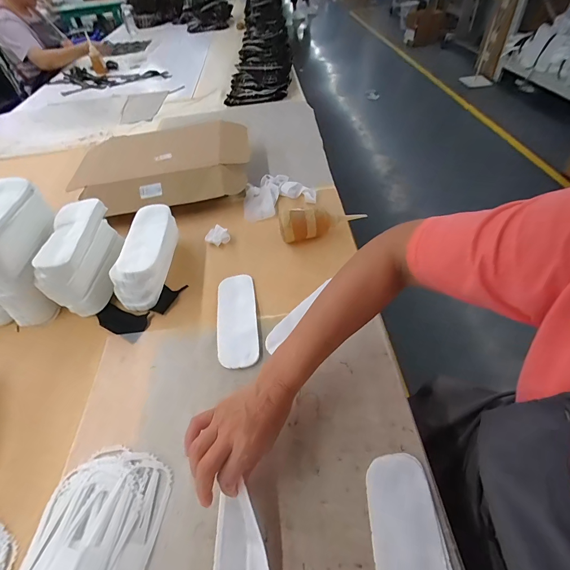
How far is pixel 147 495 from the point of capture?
387 mm

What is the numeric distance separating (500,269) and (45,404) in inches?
24.06

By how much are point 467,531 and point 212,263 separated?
0.559 m

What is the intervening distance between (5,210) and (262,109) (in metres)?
0.858

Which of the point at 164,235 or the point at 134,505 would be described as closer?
the point at 134,505

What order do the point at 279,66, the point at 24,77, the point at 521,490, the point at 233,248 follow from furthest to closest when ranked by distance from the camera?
the point at 24,77
the point at 279,66
the point at 233,248
the point at 521,490

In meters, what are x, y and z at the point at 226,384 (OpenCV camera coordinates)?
(-0.086, 0.147, 0.472)

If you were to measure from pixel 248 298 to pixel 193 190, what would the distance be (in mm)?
350

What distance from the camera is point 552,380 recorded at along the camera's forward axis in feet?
0.821

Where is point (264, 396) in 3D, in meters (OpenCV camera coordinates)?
(-0.023, 0.129, 0.369)

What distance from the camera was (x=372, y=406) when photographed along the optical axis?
16.81 inches

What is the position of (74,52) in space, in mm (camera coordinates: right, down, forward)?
(-1028, -1132, 1555)

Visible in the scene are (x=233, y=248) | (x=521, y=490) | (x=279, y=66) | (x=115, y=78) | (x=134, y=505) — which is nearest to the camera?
(x=521, y=490)

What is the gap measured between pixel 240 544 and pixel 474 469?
0.297m

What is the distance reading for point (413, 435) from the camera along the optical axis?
391 mm

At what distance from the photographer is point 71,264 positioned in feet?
1.650

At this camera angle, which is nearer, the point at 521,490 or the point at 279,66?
the point at 521,490

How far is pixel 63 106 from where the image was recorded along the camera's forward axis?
4.495 feet

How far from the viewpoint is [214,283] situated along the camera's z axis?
0.612m

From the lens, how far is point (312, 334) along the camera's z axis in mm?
402

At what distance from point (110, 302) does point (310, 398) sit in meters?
0.411

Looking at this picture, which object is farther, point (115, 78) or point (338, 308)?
point (115, 78)

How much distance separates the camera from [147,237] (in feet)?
1.893
